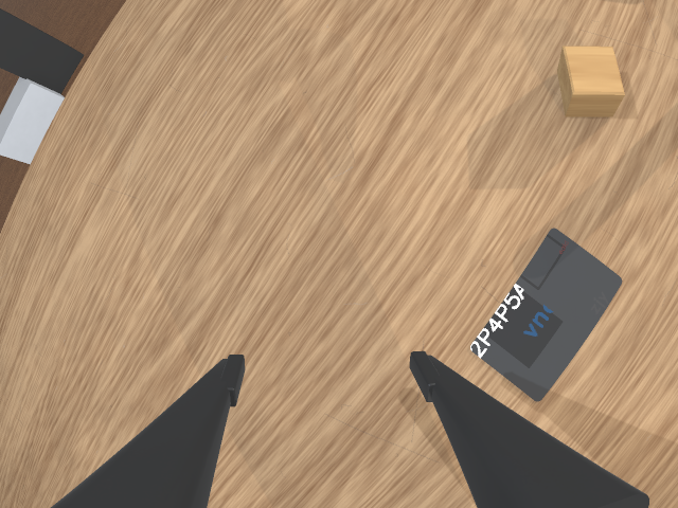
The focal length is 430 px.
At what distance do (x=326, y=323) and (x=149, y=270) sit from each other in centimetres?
15.7

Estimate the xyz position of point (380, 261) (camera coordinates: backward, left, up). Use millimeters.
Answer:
(-261, -26, -5)

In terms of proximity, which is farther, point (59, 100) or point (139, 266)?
point (59, 100)

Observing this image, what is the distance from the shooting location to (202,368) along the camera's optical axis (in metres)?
0.293

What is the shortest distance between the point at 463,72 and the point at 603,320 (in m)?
0.175

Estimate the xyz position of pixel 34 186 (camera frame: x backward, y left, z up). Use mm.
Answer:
(-401, 348, 79)

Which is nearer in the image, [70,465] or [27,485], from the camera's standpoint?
[70,465]

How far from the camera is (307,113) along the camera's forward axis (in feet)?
0.953

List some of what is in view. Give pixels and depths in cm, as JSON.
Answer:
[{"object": "block", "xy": [589, 80], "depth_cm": 19.9}, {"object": "card", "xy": [547, 314], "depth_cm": 22.4}]

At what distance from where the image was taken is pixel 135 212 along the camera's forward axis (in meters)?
0.335

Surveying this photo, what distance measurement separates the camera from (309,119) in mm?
289

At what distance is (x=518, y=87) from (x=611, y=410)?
20.2 cm

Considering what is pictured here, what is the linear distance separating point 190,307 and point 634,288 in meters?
0.298

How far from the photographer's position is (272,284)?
283mm

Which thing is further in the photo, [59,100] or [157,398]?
[59,100]

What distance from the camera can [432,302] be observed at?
247 mm

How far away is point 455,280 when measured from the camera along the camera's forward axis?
0.245 metres

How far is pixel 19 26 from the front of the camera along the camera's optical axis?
4.309ft
